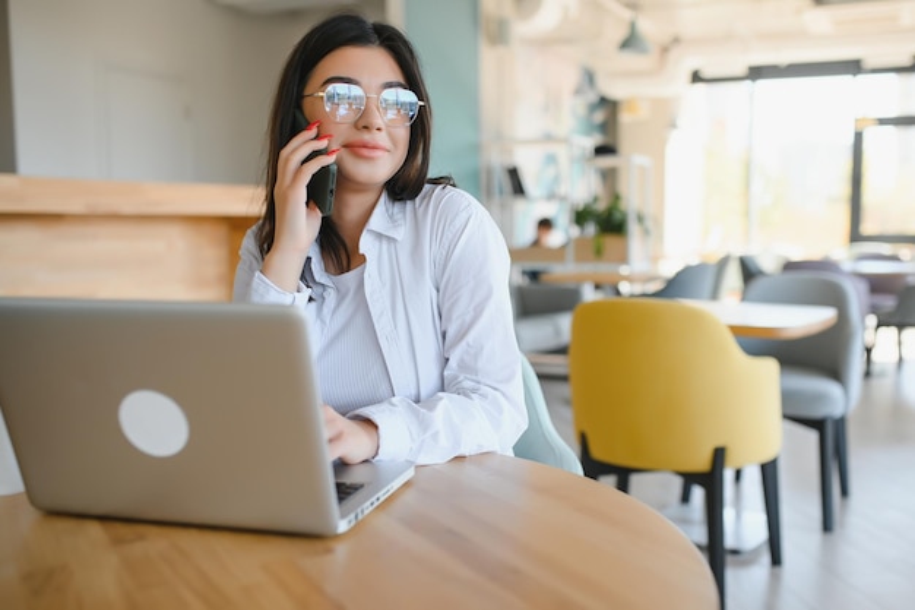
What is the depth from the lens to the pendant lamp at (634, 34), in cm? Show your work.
Edge pixels: (634, 18), (634, 53)
True size across the view ≈ 29.9 cm
Size in pixels = 53 - 18 = 35 px
Focal length ≈ 920 px
Distance from the camera = focal length · true size / size in pixels = 920 · 29.9 / 35 = 785.9 cm
